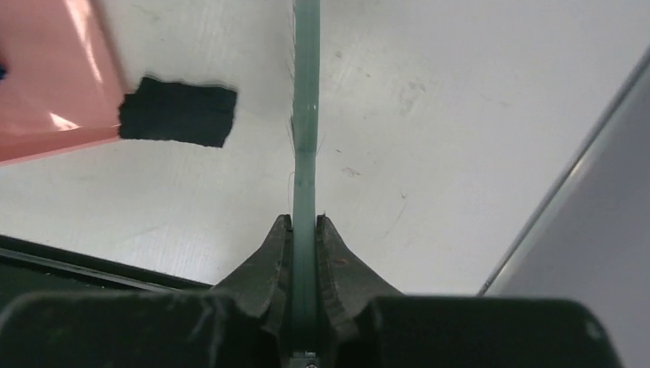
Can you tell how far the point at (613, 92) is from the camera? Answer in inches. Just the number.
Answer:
14.1
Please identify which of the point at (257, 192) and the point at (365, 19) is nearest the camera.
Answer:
point at (365, 19)
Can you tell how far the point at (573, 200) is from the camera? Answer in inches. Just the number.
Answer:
16.2
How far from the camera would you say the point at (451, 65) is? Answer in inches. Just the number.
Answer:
12.9
